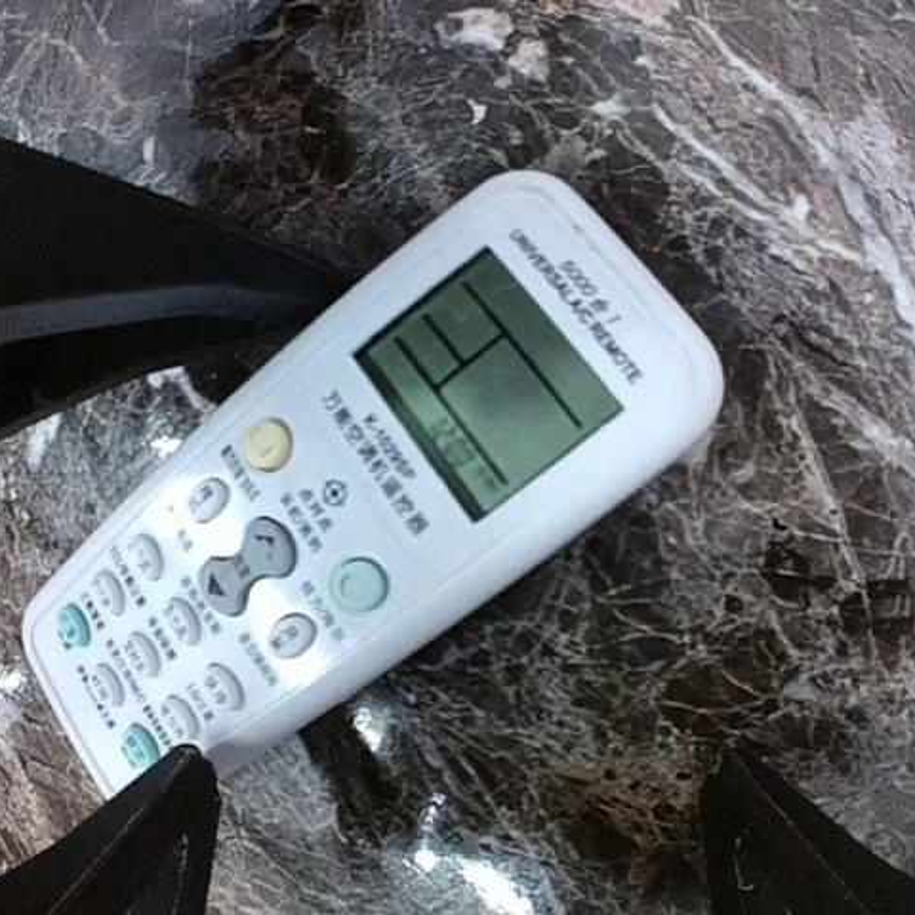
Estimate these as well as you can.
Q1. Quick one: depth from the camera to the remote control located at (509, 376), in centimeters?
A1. Looks like 8.8cm.

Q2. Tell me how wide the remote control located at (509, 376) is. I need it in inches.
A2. Probably around 1.9in.

